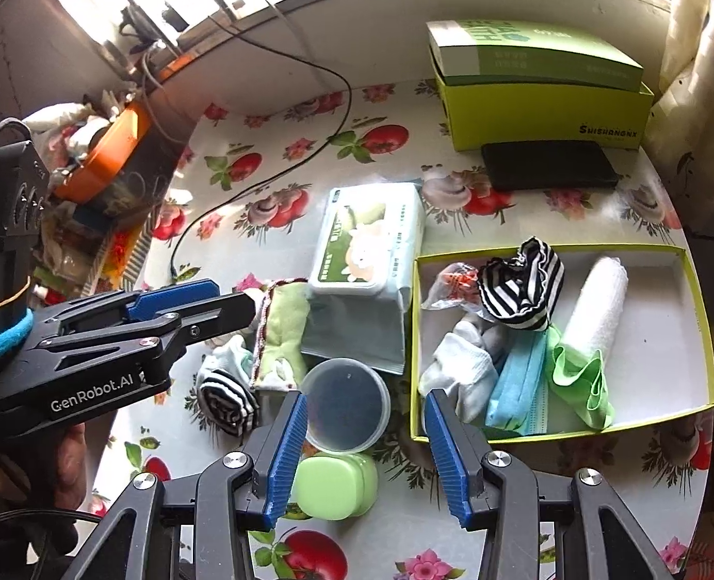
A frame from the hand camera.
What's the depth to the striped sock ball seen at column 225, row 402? 27.3 centimeters.
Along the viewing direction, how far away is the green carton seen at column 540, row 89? 24.9 centimeters.
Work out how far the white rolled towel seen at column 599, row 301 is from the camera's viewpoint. 20.1 centimeters.
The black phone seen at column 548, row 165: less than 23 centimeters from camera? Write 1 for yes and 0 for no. 0
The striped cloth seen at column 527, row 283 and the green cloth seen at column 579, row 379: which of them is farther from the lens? The striped cloth.
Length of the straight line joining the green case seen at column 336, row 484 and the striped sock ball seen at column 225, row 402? 14.4 centimeters.
